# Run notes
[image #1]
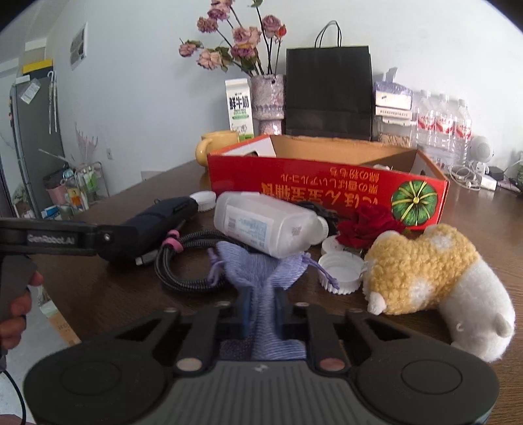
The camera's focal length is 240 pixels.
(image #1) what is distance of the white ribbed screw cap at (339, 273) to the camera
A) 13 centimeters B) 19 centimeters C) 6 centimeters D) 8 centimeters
B

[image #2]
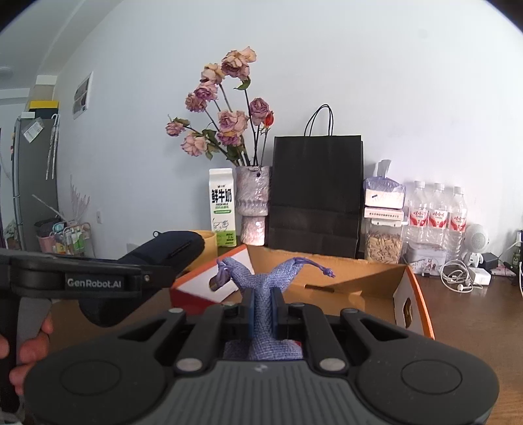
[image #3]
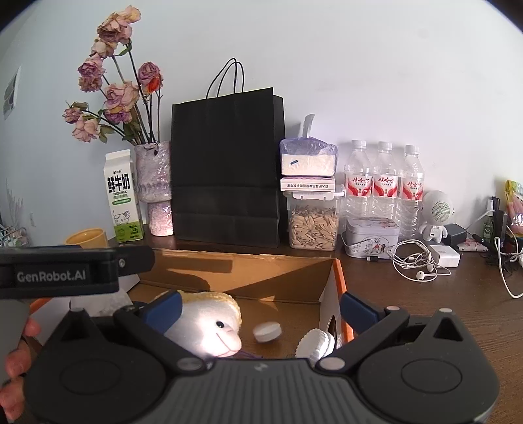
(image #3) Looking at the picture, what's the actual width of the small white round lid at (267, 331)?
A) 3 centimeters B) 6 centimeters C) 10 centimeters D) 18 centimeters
A

